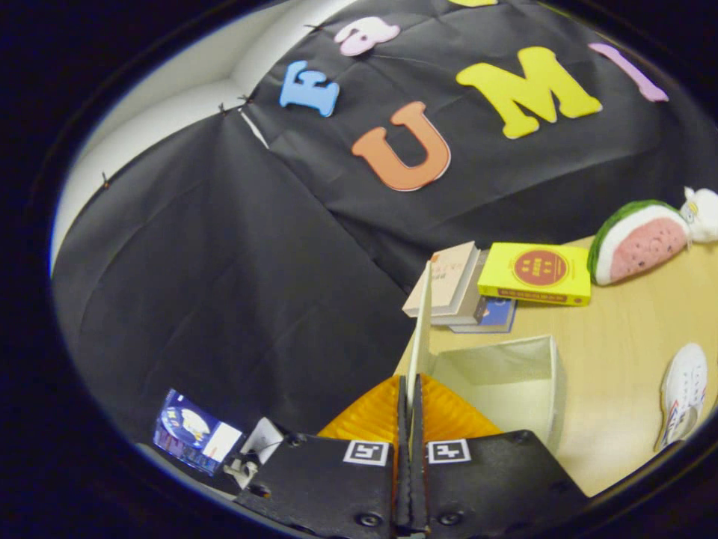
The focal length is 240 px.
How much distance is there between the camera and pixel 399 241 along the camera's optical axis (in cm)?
98.7

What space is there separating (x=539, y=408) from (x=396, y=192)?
867 mm

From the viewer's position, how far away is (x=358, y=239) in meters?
1.07

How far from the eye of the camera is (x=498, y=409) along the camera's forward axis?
304 mm

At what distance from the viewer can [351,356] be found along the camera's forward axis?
3.084 ft

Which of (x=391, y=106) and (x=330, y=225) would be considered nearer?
(x=391, y=106)

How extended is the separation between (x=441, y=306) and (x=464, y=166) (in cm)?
51.0

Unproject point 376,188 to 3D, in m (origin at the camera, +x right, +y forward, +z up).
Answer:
(0.056, 0.888, 0.360)

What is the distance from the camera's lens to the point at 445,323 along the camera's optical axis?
566mm

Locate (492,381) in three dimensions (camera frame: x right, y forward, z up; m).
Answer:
(0.235, 0.349, -0.241)

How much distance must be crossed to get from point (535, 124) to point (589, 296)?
0.56 meters

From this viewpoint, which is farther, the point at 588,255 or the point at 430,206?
the point at 430,206

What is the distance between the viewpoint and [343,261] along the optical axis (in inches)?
40.07

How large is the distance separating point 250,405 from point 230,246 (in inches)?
27.33

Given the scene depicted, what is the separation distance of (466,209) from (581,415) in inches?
29.81

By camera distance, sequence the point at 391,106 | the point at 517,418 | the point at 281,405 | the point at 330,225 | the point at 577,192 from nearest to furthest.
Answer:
the point at 517,418, the point at 577,192, the point at 391,106, the point at 281,405, the point at 330,225

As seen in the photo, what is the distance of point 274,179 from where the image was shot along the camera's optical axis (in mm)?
950

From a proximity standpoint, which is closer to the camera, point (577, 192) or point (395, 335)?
point (577, 192)

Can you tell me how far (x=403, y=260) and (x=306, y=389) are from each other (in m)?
0.75

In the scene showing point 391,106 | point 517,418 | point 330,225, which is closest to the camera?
point 517,418

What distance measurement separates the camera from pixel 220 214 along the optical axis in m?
0.83

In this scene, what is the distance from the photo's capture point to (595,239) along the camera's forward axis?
33.2 cm

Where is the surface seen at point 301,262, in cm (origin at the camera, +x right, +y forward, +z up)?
(-23.2, 94.1, 3.2)
